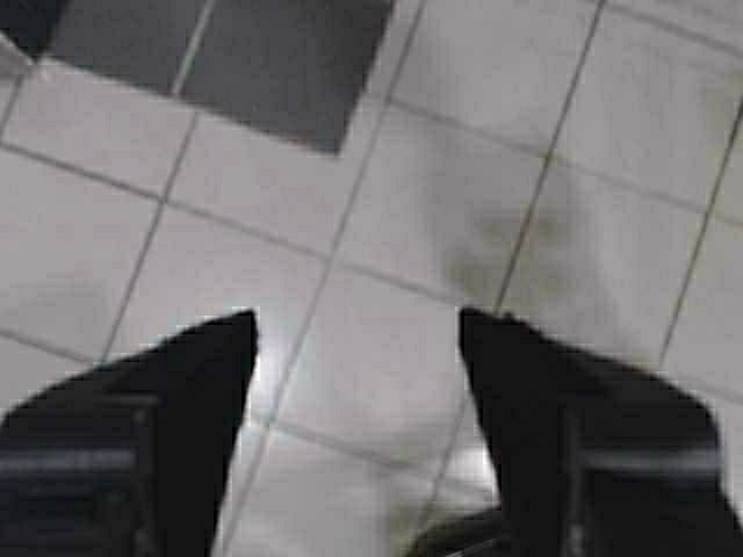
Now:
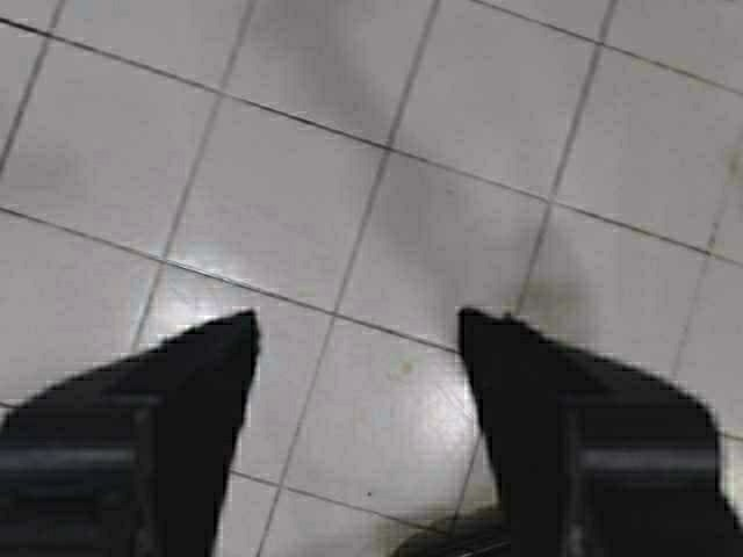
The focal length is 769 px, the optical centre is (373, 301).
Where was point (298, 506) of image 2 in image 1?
out of view
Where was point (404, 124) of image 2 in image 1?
[512, 292]
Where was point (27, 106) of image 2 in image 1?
[140, 265]
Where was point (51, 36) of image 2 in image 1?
[166, 197]
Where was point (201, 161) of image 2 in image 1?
[309, 325]
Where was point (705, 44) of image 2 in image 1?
out of view
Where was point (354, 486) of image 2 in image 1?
out of view
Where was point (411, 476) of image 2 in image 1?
out of view
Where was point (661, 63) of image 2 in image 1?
out of view
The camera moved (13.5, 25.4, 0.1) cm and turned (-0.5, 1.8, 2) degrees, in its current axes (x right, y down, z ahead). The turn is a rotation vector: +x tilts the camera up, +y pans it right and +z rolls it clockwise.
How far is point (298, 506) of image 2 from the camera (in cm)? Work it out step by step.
Same point in image 1: out of view, so can't triangulate
Depth by eye ≈ 121.5 cm
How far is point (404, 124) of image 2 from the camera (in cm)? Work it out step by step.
Same point in image 1: (512, 292)
Lens distortion: small
With the camera's turn undone = (512, 292) rotated by (0.5, -1.8, -2) degrees = (487, 281)
Disparity in y = 281 - 124 = 157 px
Pixels from centre = 281 - 301 = -20 px
Depth = (focal length · move down - pixels from centre · move ahead) / disparity = (769 · 25.4 - (-20) · 0.1) / 157 = (19532.6 - (-2)) / 157 = 19534.6 / 157 = 124.4 cm
